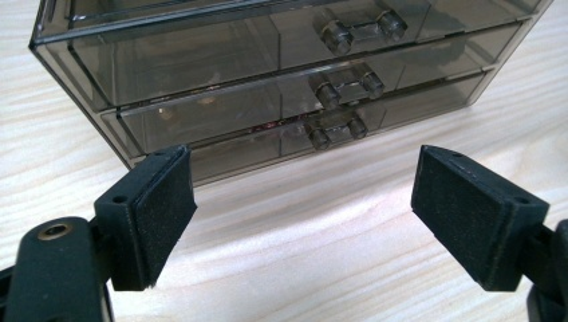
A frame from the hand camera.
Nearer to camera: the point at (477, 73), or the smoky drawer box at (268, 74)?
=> That would be the smoky drawer box at (268, 74).
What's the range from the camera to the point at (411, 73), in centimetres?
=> Looks like 16.3 centimetres.
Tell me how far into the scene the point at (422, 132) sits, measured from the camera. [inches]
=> About 8.1 inches.
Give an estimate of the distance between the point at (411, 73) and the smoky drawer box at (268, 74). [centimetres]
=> That's roughly 8.7 centimetres.
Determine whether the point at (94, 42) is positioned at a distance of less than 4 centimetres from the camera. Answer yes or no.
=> No.
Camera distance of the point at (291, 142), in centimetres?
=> Around 17.6 centimetres.
